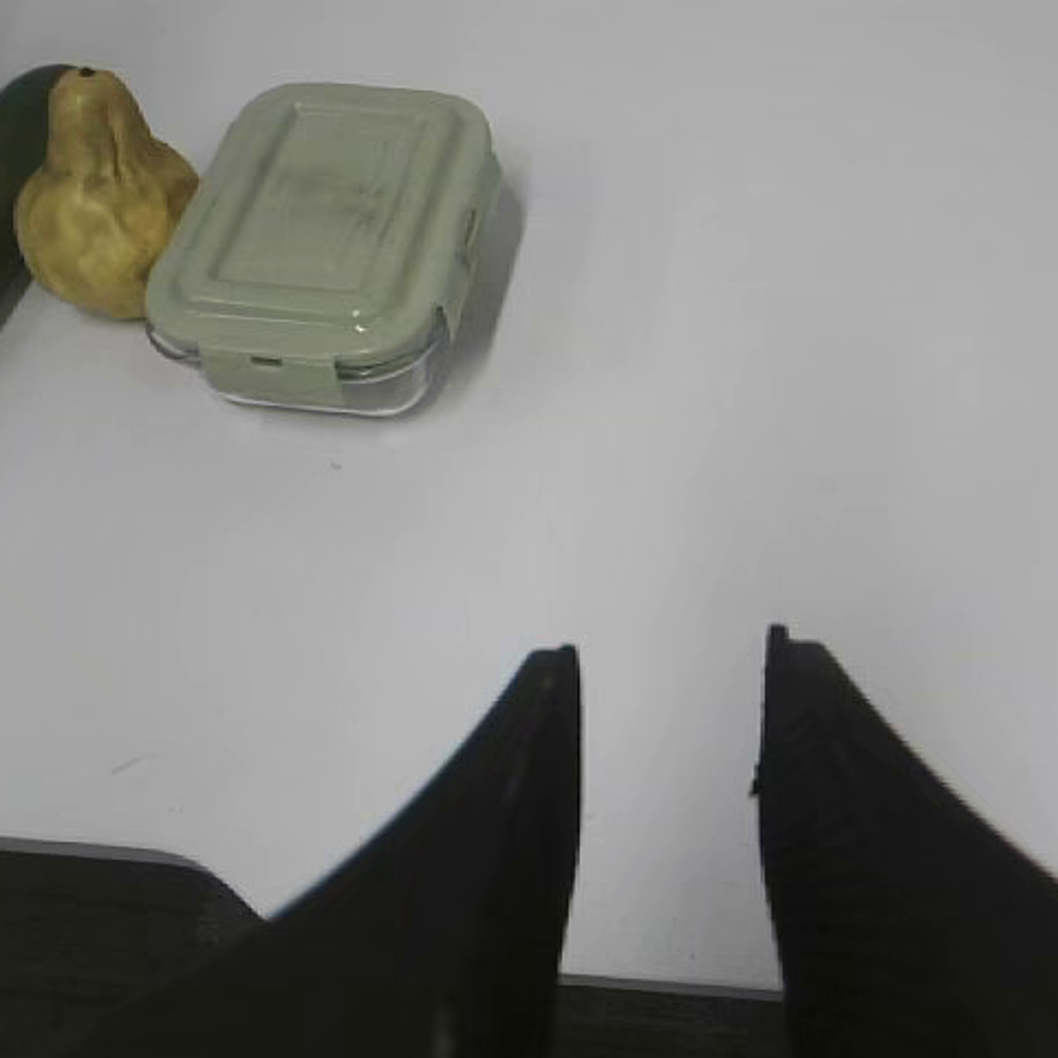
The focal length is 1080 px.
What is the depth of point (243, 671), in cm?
35.5
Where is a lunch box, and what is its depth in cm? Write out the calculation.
Pixel: (325, 241)
Opposite edges: (189, 201), (470, 286)
Apparent size = √((470 - 189)² + (286 - 201)²) = 294 px
Actual size ≈ 10.5 cm
Distance = focal length · actual size / apparent size = 1080 · 10.5 / 294 = 38.6 cm
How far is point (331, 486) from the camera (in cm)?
39.6
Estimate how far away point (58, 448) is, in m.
0.403
